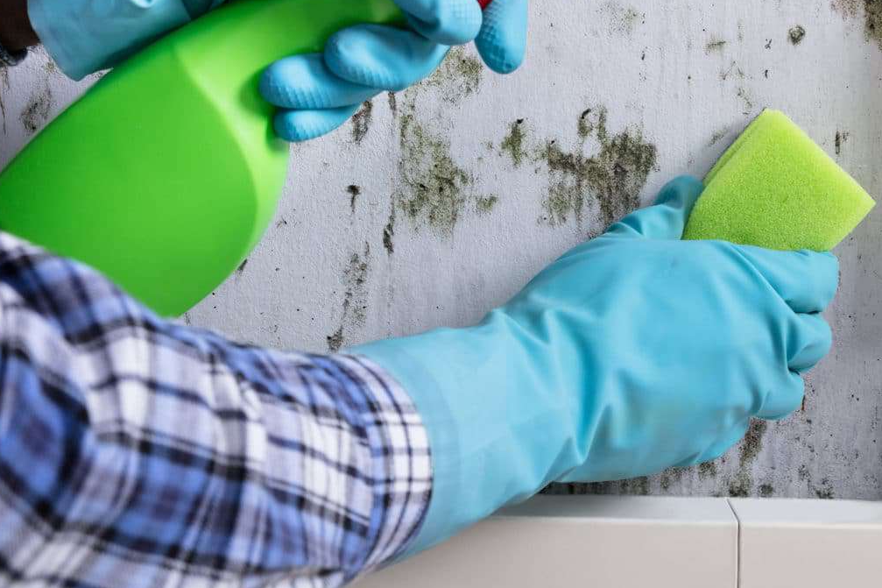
Give me the width of the green sponge at <778, 193>, please. In inches, please. Leave out the unit.
2.6
